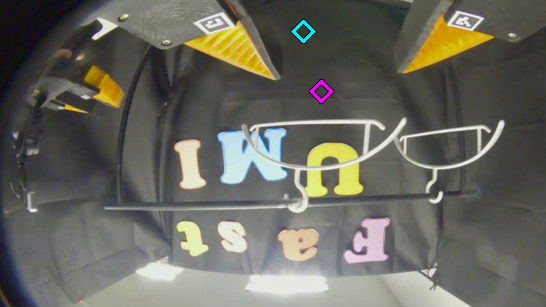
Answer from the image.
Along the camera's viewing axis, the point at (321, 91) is 682 mm out.
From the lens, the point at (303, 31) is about 728 mm away.
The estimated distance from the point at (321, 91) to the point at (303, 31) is 309 mm.
